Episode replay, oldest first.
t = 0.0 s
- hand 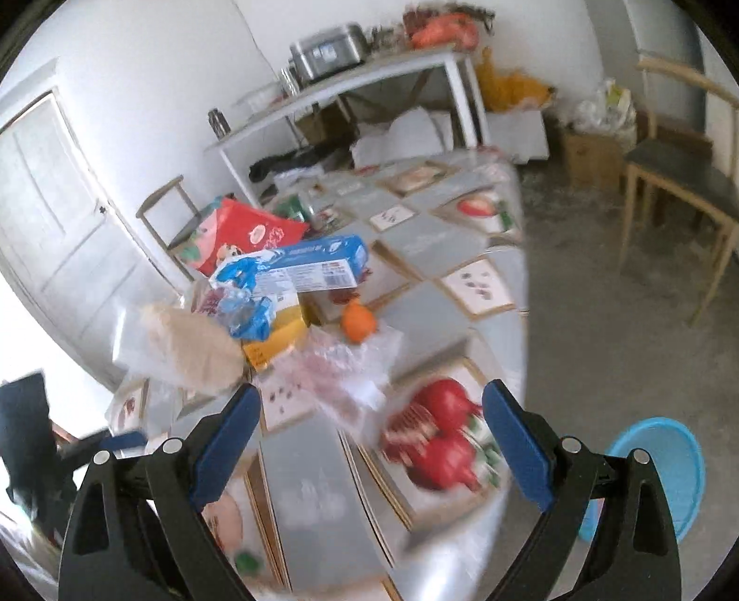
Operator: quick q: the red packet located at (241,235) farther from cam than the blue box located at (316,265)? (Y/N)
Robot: Y
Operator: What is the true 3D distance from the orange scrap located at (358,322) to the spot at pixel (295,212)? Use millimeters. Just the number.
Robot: 251
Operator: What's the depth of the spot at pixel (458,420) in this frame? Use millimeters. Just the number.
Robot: 177
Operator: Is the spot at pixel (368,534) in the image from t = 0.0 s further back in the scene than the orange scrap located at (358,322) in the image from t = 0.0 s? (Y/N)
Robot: N
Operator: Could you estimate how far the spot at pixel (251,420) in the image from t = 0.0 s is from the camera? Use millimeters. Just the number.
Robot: 93
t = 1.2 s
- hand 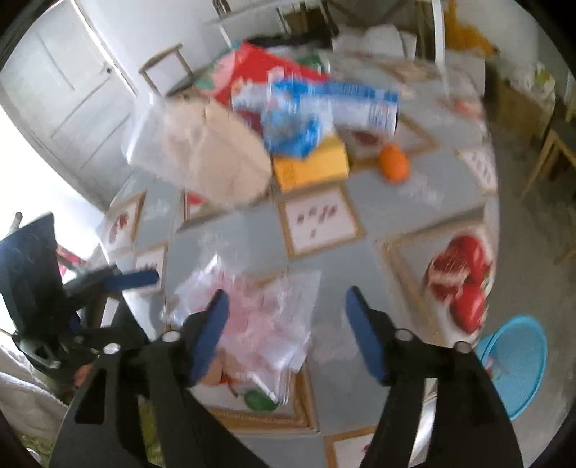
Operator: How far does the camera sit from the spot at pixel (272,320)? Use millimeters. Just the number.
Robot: 164
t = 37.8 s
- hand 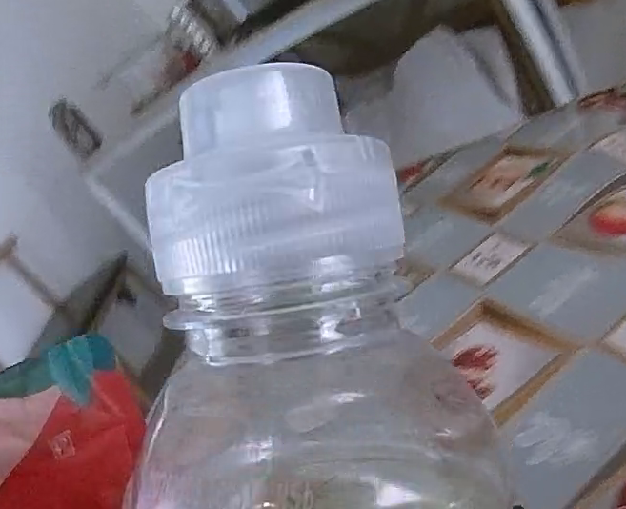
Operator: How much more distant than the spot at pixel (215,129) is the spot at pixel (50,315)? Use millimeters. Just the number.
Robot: 1739
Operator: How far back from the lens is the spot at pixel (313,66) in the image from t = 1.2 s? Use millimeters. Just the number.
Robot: 289
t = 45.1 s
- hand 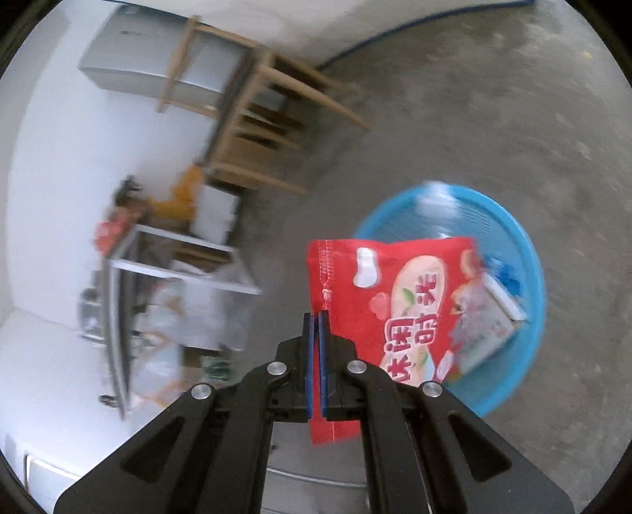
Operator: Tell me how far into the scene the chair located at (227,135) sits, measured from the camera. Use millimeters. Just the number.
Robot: 627
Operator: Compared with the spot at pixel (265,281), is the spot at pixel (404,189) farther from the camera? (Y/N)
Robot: N
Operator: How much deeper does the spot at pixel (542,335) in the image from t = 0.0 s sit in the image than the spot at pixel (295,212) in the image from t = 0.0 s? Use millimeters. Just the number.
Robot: 266
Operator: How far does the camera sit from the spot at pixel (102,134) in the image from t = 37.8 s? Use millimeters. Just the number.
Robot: 1452
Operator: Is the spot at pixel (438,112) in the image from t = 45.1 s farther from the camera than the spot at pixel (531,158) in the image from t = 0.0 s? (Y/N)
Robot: N
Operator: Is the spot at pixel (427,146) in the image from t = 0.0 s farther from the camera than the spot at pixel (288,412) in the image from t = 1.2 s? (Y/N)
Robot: Y
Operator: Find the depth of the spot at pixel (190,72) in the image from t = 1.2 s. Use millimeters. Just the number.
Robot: 1228
